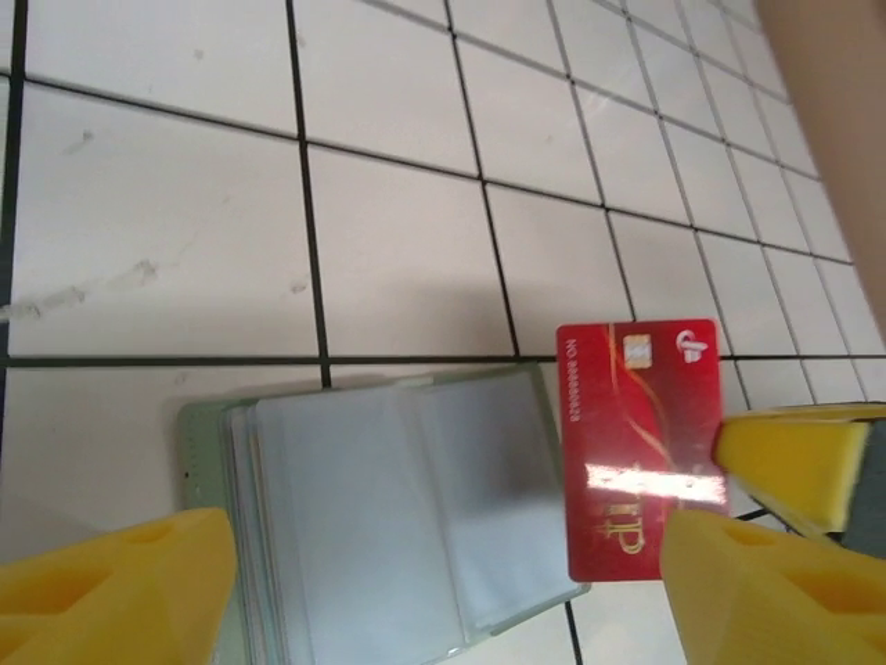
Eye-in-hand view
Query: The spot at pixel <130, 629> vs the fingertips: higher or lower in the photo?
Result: lower
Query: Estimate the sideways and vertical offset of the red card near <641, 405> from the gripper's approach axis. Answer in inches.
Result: right: 2.6in, down: 1.1in
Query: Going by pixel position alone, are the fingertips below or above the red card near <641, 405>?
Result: below
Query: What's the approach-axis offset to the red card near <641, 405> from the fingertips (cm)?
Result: 8.4cm
